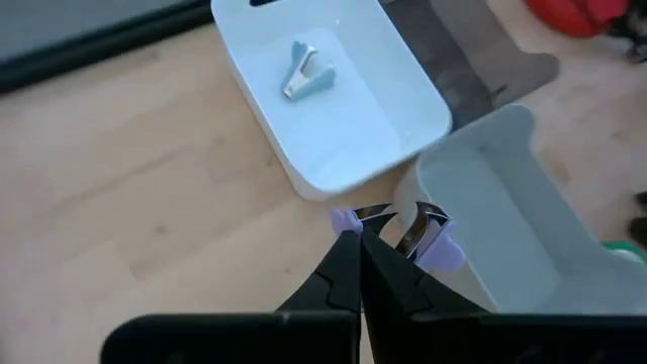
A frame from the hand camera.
Q: Depth difference? the spot at pixel 582,292 vs. the small purple staple remover seen at 437,241.
A. 10.7 cm
B. 16.6 cm
A: B
Q: need distance the spot at pixel 227,60 to the small purple staple remover seen at 437,241
A. 29.3 cm
B. 18.2 cm
A: A
Q: closest to cam between the spot at pixel 286,222 and the spot at pixel 602,96?
A. the spot at pixel 602,96
B. the spot at pixel 286,222
A: B
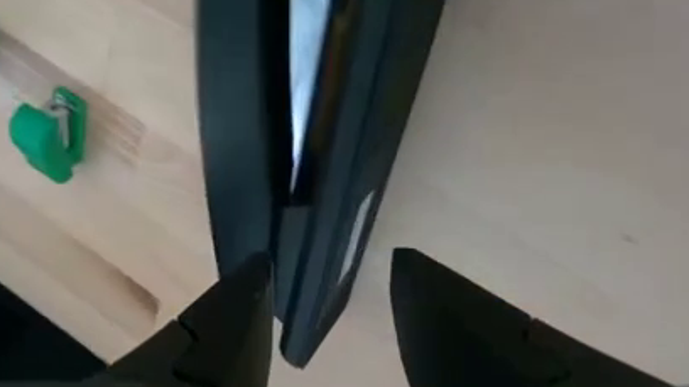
Q: Depth difference? the spot at pixel 546,198 vs. the black stapler seen at 316,90.
A. 9.3 cm
B. 2.9 cm
C. 5.2 cm
A: B
Q: need distance the spot at pixel 46,102 to the spot at pixel 669,129
A. 20.5 cm
B. 40.8 cm
C. 10.3 cm
A: A
Q: closest to cam between the spot at pixel 46,102 and the spot at pixel 127,240?
A. the spot at pixel 127,240
B. the spot at pixel 46,102
A: B
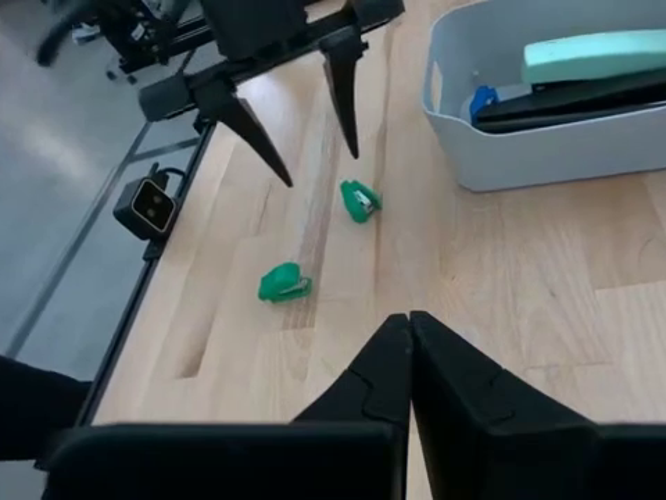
Q: need distance the large green stapler seen at 611,59 to the spot at pixel 609,110
A. 6.0 cm
B. 3.9 cm
A: B
